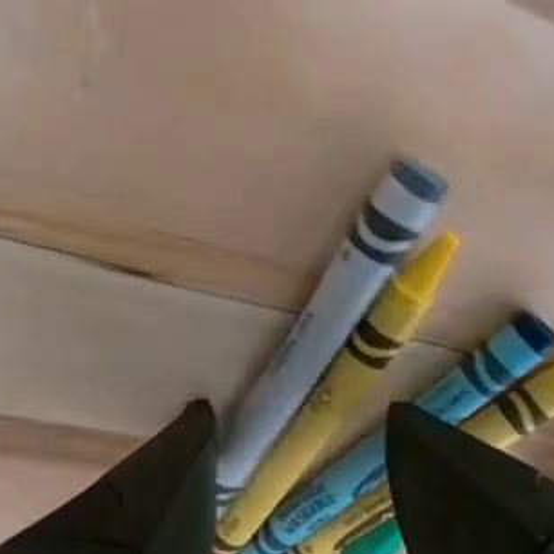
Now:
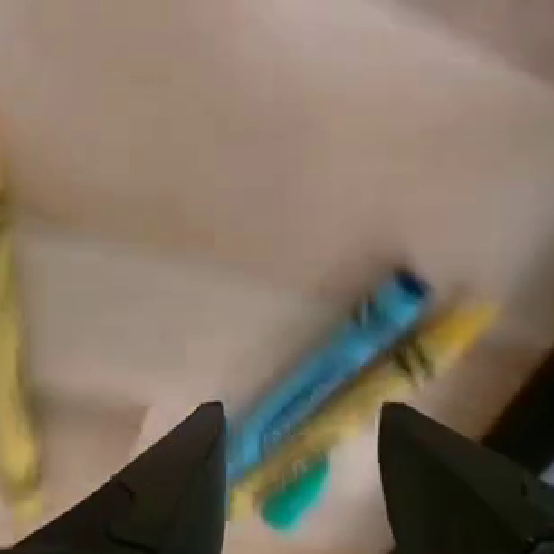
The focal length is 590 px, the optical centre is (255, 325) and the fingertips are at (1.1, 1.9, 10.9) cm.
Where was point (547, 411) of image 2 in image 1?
out of view
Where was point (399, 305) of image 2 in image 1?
[514, 350]
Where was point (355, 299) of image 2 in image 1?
[471, 345]
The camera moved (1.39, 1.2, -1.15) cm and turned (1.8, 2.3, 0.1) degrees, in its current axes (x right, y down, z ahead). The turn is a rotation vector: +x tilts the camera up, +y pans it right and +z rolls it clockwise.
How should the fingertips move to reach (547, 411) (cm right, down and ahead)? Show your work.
Match in image 1: out of view, so can't triangulate
Depth by eye ≈ 13.9 cm
Right of the camera = (x − centre x) × depth ÷ focal length = (547 − 255) × 13.9 ÷ 590 = 6.9 cm
Down from the camera = (y − centre y) × depth ÷ focal length = (411 − 325) × 13.9 ÷ 590 = 2.0 cm
Offset = (right, down, depth) − fingertips = (6.9, 2.0, 13.9) − (1.1, 1.9, 10.9) = (5.8, 0.1, 3.0) cm
Between the fingers? no
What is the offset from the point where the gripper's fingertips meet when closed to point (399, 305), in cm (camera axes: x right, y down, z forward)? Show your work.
Match in image 1: (514, 350)
Lens distortion: small
Corrected for the turn = (514, 350) rotated by (-1.8, -2.3, -0.1) degrees = (487, 368)
Shift in x = 487 − 399 = 88 px
Pixels from centre = 487 − 255 = 232 px
Depth = (focal length × move right − pixels from centre × move ahead) ÷ shift = (590 × 1.39 − 232 × (-1.15)) ÷ 88 = (820.1 − (-266.8)) ÷ 88 = 1086.9 ÷ 88 = 12.4 cm
Right of the camera = (x − centre x) × depth ÷ focal length = (399 − 255) × 12.4 ÷ 590 = 3.0 cm
Down from the camera = (y − centre y) × depth ÷ focal length = (305 − 325) × 12.4 ÷ 590 = -0.4 cm
Offset = (right, down, depth) − fingertips = (3.0, -0.4, 12.4) − (1.1, 1.9, 10.9) = (1.9, -2.3, 1.5) cm
Between the fingers? no
